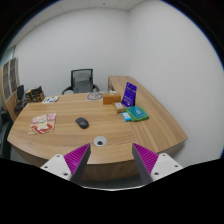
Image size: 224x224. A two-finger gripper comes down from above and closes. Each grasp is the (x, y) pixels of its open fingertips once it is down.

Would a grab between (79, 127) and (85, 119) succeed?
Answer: Yes

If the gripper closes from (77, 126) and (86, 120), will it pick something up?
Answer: Yes

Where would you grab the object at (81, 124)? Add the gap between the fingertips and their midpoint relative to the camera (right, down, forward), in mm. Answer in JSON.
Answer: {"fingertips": [[77, 127], [88, 120]], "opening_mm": 89, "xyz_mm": [-185, 82, 539]}

